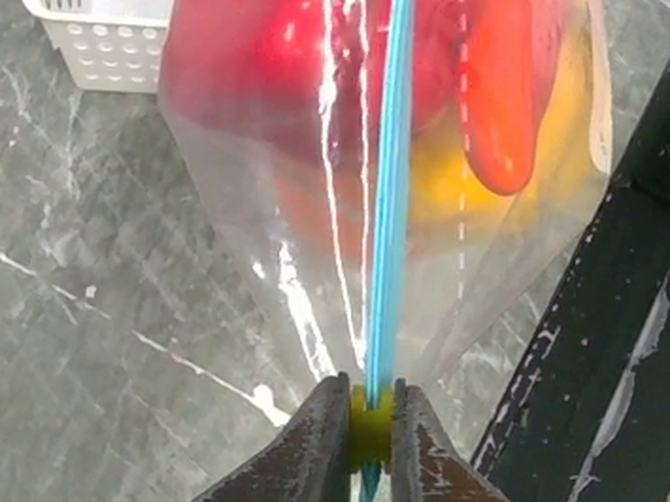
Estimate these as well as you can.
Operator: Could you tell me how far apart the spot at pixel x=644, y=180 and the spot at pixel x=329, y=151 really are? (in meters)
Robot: 0.475 meters
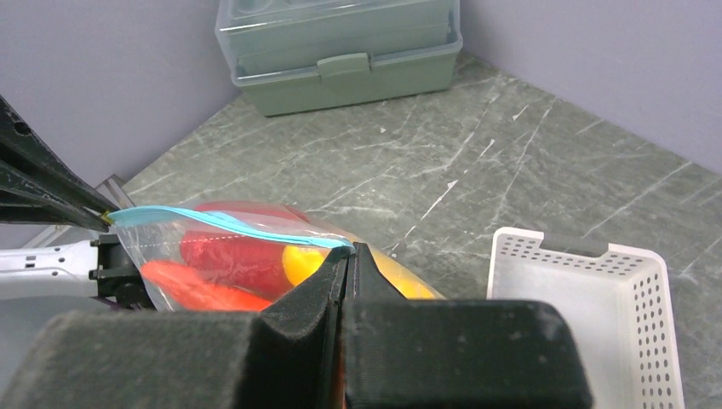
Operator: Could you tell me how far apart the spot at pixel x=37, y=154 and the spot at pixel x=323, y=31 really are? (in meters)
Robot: 0.470 meters
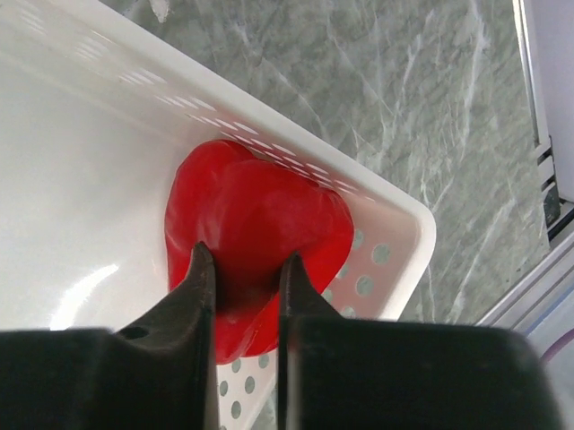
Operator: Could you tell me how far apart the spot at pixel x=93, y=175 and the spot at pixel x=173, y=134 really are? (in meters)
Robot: 0.038 meters
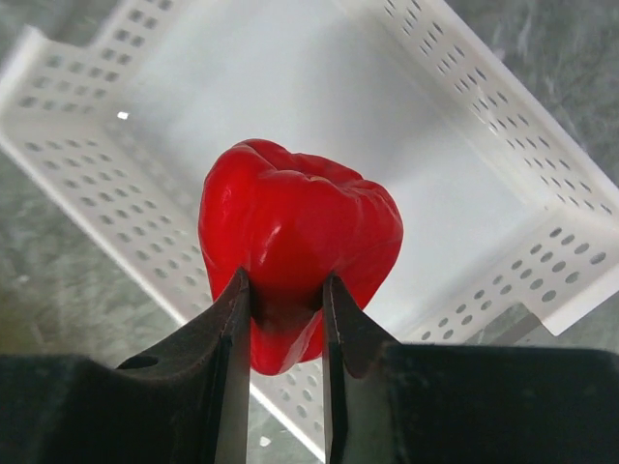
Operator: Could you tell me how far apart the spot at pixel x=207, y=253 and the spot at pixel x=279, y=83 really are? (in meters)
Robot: 0.167 meters
